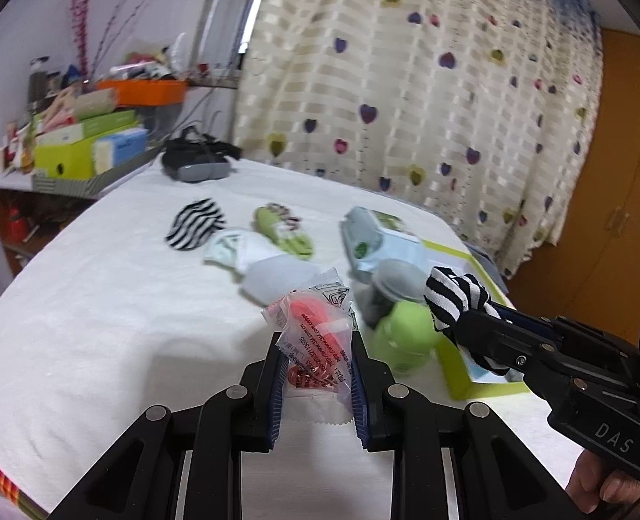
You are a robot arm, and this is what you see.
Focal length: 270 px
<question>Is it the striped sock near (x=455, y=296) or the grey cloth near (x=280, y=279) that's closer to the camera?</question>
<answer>The striped sock.</answer>
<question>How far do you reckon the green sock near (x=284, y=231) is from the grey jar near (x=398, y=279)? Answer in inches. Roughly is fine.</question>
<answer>Roughly 5 inches.</answer>
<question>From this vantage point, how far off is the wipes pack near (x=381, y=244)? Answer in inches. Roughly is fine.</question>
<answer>Roughly 13 inches.</answer>
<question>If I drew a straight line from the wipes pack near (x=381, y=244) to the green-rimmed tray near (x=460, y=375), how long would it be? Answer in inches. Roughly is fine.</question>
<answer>Roughly 7 inches.</answer>
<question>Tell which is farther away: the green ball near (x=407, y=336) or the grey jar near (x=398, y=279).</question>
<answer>The grey jar.</answer>
